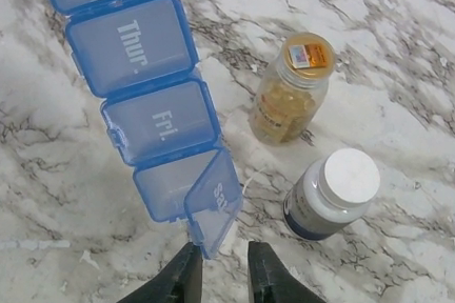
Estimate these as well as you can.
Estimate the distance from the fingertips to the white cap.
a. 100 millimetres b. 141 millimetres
b

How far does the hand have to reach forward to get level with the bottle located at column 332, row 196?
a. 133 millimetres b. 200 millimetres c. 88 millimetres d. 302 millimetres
c

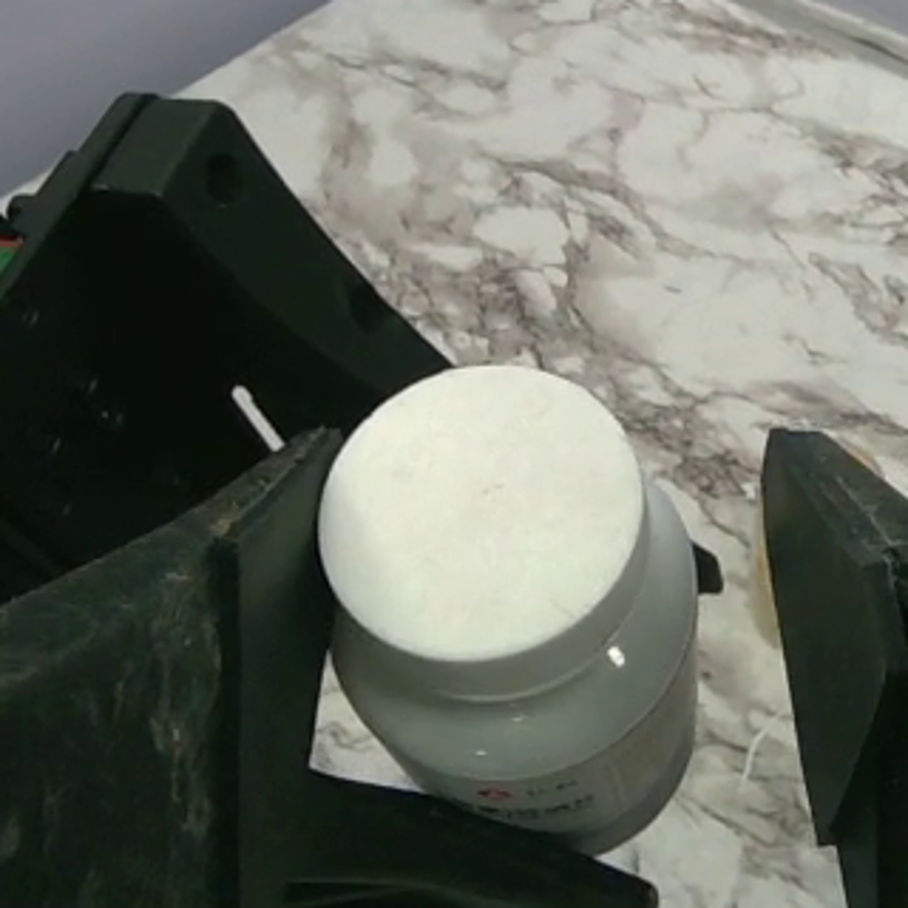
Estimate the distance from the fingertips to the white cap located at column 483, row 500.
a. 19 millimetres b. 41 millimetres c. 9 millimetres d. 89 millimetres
a

